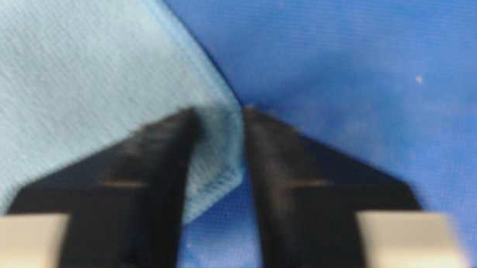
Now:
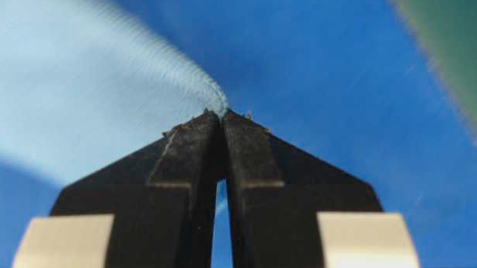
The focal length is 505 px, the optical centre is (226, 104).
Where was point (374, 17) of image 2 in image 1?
out of view
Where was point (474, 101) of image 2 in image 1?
out of view
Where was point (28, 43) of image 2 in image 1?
out of view
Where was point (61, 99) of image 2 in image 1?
out of view
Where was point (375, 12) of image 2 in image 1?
out of view
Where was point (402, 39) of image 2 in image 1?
out of view
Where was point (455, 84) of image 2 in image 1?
out of view
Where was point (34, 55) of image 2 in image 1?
out of view
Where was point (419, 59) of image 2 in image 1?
out of view
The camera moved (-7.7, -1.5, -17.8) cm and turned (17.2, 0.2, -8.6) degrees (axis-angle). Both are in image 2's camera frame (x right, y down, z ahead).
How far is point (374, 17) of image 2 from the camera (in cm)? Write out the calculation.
Same point in image 1: out of view, so can't triangulate
Depth ≈ 37.7 cm
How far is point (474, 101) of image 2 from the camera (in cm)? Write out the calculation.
Same point in image 1: out of view, so can't triangulate
Depth ≈ 36.9 cm
